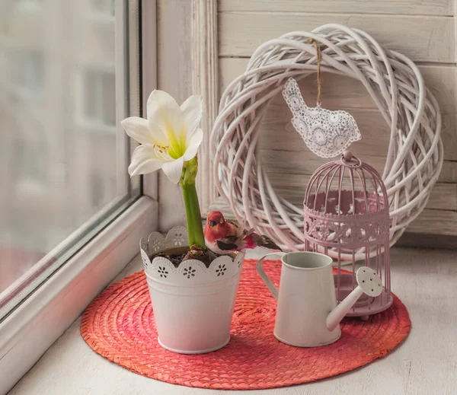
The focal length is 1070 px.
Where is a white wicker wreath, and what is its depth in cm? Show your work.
Location: (385, 93)
Endpoints: (211, 150), (437, 106)
Apparent size = sqrt((437 - 211)**2 + (150 - 106)**2) = 230 px
Physical size ~ 30.3 cm
Depth = focal length * physical size / apparent size = 1070 * 30.3 / 230 = 141.0 cm
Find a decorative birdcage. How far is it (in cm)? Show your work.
Location: (349, 225)
Endpoints: (336, 160), (369, 313)
Apparent size = sqrt((369 - 336)**2 + (313 - 160)**2) = 157 px
Physical size ~ 19.2 cm
Depth = focal length * physical size / apparent size = 1070 * 19.2 / 157 = 130.9 cm
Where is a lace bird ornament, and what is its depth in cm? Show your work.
Location: (321, 124)
Endpoints: (282, 92), (347, 147)
Apparent size = sqrt((347 - 282)**2 + (147 - 92)**2) = 85 px
Physical size ~ 11.3 cm
Depth = focal length * physical size / apparent size = 1070 * 11.3 / 85 = 142.2 cm
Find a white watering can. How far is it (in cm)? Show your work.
Location: (313, 297)
Endpoints: (276, 311), (377, 276)
Apparent size = sqrt((377 - 276)**2 + (311 - 276)**2) = 107 px
Physical size ~ 11.9 cm
Depth = focal length * physical size / apparent size = 1070 * 11.9 / 107 = 119.0 cm
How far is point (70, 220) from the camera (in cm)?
136.5
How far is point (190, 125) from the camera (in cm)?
114.3
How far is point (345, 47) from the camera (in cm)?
139.8
